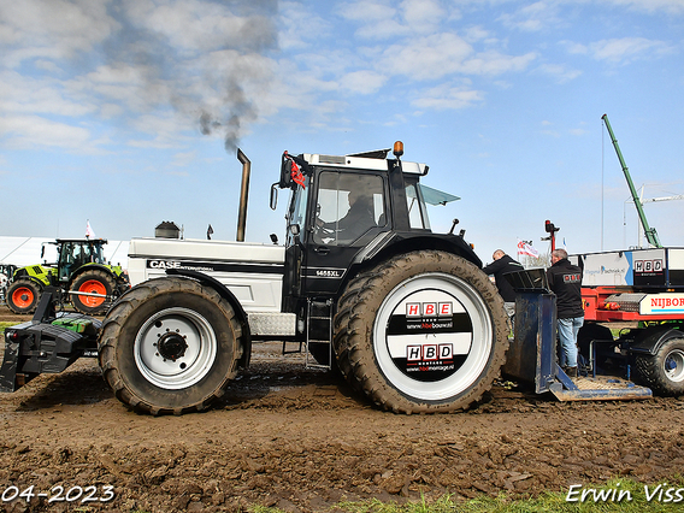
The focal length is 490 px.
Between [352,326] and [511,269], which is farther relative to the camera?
[511,269]

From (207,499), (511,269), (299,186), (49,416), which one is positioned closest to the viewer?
(207,499)

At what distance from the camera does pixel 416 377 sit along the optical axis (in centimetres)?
501

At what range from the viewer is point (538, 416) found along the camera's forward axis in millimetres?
5079

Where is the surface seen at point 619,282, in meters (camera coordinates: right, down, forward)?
(3.76, 0.35, 6.77)

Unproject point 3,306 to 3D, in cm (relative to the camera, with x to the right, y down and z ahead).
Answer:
(-1315, 194, 1879)

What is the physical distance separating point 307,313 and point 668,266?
454cm

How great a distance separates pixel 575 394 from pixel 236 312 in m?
3.86

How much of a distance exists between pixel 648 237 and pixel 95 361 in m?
20.2

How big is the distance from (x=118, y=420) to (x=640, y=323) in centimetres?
649

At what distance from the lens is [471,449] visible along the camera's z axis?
12.8 ft

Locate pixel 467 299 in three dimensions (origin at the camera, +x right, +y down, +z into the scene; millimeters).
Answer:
(1312, 446, 5179)

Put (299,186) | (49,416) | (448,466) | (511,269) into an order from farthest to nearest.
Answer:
(511,269) > (299,186) > (49,416) > (448,466)

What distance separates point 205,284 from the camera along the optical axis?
489 centimetres

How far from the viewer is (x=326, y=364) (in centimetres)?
574

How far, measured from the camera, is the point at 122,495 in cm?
293

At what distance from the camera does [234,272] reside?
211 inches

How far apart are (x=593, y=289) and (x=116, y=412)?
229 inches

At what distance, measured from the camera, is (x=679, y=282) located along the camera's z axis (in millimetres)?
6255

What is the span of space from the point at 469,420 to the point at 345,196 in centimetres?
262

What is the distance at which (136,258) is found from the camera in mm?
5120

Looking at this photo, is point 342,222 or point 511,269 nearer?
point 342,222

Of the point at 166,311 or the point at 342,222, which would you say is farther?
the point at 342,222
